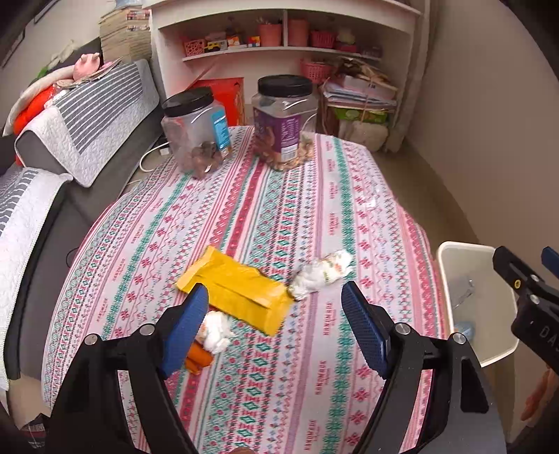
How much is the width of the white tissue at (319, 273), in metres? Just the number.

0.032

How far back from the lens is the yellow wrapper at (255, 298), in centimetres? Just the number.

23.2

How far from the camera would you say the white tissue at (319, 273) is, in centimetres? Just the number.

23.6

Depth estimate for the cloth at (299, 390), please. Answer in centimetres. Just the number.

18.3

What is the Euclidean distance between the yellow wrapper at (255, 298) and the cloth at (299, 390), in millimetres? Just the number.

117

